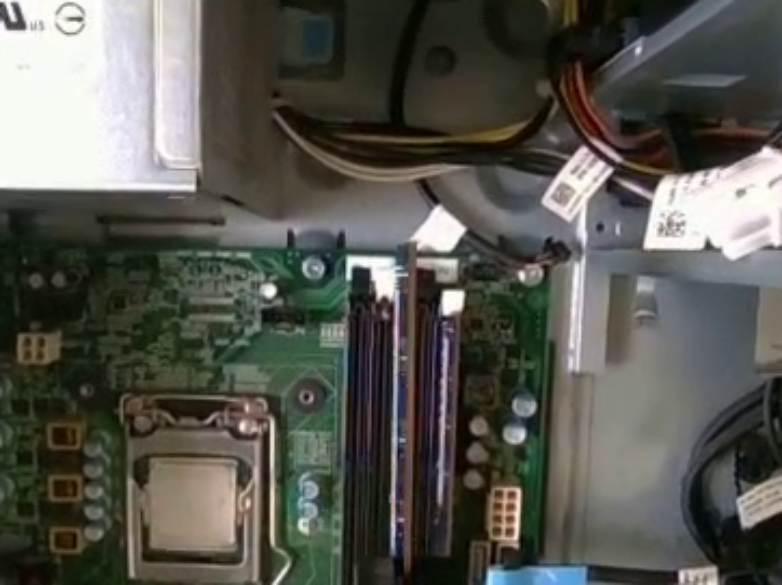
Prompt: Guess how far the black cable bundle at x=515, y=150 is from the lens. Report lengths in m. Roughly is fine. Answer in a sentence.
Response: It's 0.28 metres away.

